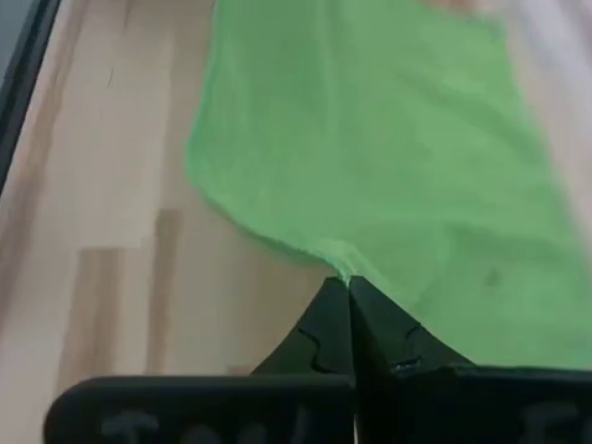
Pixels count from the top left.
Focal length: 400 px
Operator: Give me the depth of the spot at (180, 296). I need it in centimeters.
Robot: 23.8 cm.
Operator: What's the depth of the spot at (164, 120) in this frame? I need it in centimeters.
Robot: Roughly 29.9 cm from the viewpoint.
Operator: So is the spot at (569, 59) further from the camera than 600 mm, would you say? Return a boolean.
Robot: False
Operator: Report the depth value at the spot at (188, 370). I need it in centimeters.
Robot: 21.9 cm or so.
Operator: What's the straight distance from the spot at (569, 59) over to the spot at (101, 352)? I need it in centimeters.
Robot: Just about 47.4 cm.
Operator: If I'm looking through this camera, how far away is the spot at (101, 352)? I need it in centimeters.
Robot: 21.8 cm, roughly.
